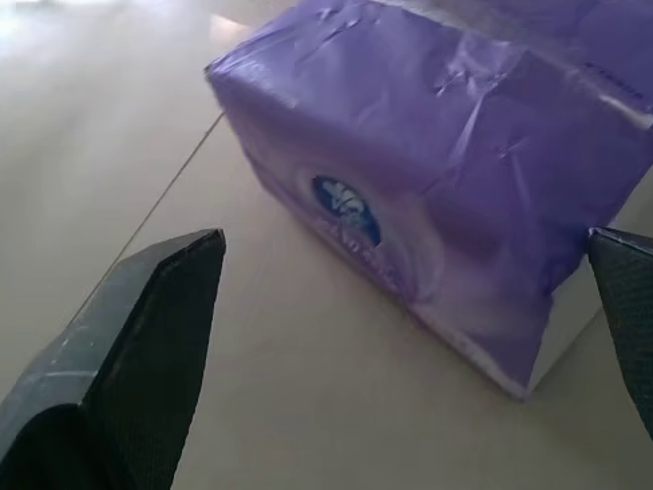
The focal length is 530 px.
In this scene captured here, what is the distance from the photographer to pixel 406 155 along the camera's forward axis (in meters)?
0.112

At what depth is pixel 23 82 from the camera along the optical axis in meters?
0.343

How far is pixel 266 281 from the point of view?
19.3 centimetres

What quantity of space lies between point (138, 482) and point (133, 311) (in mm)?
21

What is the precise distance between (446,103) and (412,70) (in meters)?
0.016

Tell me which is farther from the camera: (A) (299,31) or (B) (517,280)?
(A) (299,31)

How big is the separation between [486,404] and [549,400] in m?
0.017

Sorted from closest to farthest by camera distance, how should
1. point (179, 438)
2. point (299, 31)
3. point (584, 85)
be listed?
point (179, 438) → point (584, 85) → point (299, 31)

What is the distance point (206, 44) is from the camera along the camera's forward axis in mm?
296

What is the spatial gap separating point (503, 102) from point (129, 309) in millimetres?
85

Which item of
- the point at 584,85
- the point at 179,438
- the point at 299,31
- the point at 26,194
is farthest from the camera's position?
the point at 26,194

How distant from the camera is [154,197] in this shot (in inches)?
9.56

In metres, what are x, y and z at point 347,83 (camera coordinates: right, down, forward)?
(0.005, -0.041, 0.134)

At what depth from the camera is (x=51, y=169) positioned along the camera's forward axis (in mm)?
281

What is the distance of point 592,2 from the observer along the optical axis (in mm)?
128

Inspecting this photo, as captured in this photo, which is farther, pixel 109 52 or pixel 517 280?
pixel 109 52

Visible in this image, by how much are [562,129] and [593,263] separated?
3.0 centimetres

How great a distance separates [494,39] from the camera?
0.126 meters

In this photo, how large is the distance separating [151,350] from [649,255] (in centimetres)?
7.3

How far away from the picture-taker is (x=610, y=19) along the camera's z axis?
0.122m

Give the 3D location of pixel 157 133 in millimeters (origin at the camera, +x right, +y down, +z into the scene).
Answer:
(-85, -56, 268)

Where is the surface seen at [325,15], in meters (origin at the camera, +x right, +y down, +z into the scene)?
(0.000, -0.069, 0.156)

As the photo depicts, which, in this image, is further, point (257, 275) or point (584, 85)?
point (257, 275)
